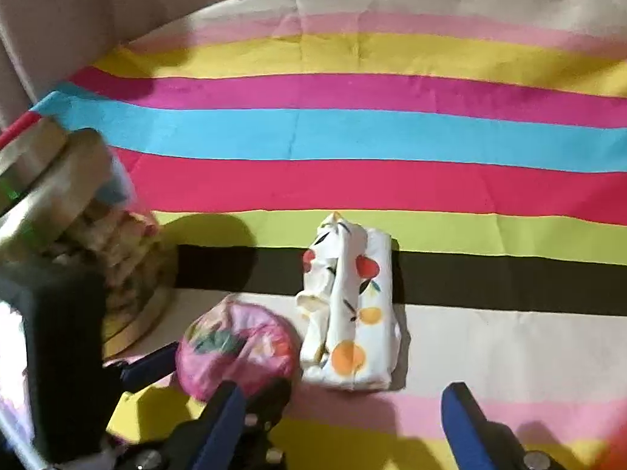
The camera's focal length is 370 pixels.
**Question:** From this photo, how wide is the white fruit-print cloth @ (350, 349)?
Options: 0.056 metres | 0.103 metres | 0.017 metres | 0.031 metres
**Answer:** 0.056 metres

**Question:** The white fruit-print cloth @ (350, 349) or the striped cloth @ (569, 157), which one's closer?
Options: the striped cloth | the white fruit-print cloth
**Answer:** the white fruit-print cloth

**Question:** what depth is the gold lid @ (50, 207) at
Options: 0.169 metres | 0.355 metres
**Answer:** 0.169 metres

